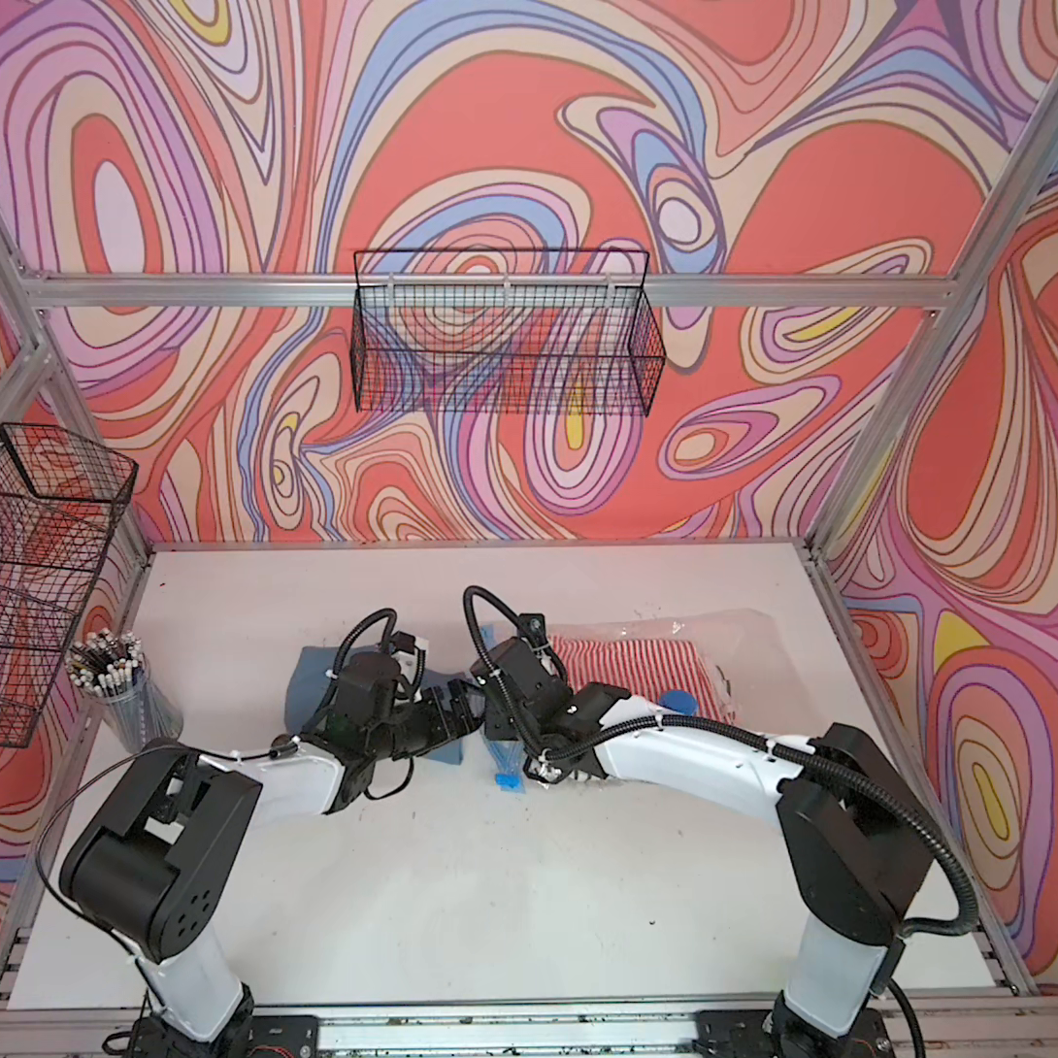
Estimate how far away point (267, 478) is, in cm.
116.5
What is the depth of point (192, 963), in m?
0.56
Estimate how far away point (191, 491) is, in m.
1.17
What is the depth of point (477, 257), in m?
0.91
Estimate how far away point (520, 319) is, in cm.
97.9
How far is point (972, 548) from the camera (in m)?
0.90
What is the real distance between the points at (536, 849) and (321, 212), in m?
0.83
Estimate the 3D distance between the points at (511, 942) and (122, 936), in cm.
48.4
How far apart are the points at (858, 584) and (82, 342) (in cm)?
123.2
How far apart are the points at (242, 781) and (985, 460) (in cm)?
94.1
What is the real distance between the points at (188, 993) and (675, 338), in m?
0.96
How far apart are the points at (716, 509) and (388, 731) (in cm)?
75.0
